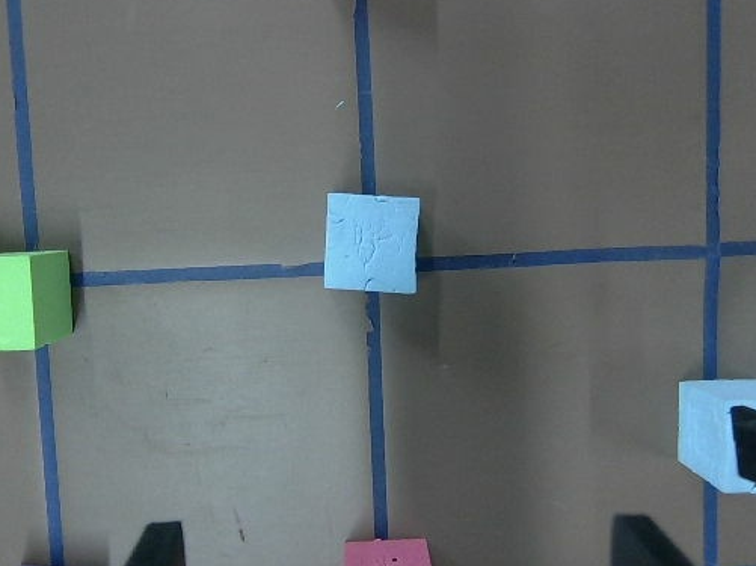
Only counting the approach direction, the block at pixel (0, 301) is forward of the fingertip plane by 292 millimeters.
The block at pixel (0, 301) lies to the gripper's left.
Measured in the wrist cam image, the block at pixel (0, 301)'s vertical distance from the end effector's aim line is 12 millimeters up.
